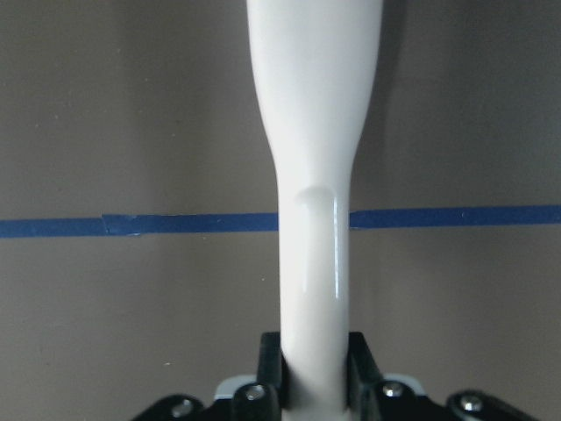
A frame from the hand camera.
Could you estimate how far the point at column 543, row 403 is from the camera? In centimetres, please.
Estimated at 24.2 centimeters.
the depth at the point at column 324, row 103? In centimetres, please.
Looks like 11.7 centimeters.
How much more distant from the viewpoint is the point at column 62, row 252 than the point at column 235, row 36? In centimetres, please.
The gap is 3.9 centimeters.
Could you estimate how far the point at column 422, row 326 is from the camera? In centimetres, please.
Somewhere near 21.9 centimeters.
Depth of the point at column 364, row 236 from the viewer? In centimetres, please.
About 19.7 centimeters.
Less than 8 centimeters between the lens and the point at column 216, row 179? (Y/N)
N
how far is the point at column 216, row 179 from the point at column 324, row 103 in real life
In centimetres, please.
Roughly 8.3 centimeters.
